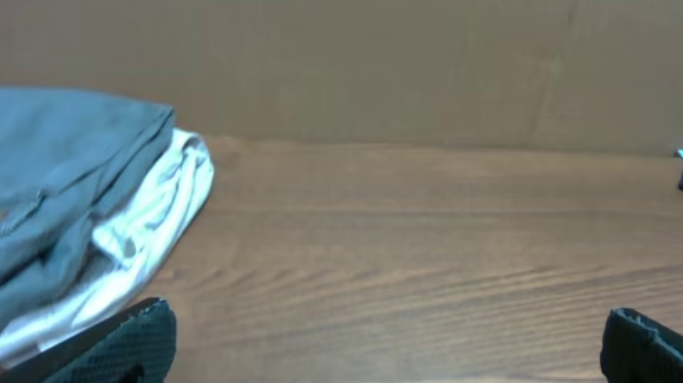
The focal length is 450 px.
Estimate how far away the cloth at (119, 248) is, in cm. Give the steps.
Actual size ≈ 25.0 cm
Endpoints: (6, 364), (209, 157)
Apparent size = √((209 − 6)² + (364 − 157)²) = 290 px
Depth = focal length × actual size / apparent size = 450 × 25.0 / 290 = 38.8 cm
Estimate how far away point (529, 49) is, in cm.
61.9
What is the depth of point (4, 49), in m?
0.509
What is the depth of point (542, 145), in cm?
71.9
